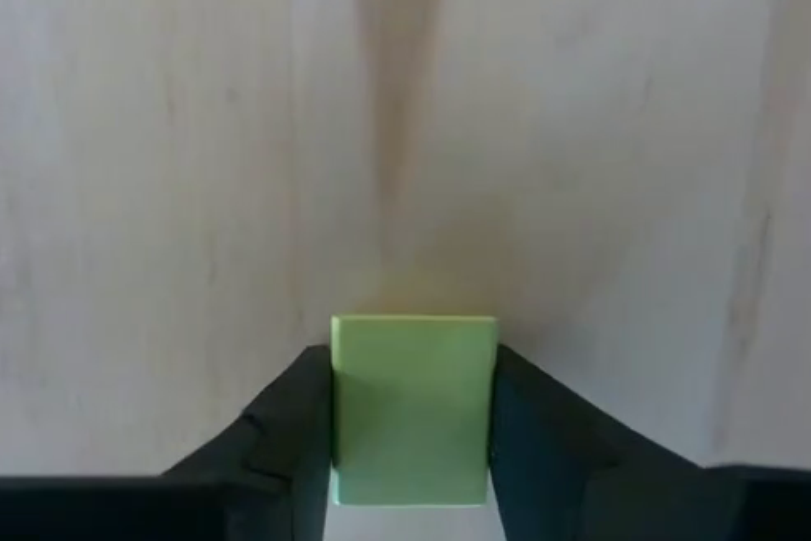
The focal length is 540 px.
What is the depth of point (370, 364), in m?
0.093
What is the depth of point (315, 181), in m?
0.100
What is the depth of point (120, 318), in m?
0.106
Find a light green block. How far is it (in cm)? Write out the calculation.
Pixel: (412, 360)
Edge pixels: (414, 316), (414, 505)
Span in the image = 505 - 316 = 189 px
True span ≈ 3.5 cm
Depth = focal length · true span / span in the image = 540 · 3.5 / 189 = 10.0 cm
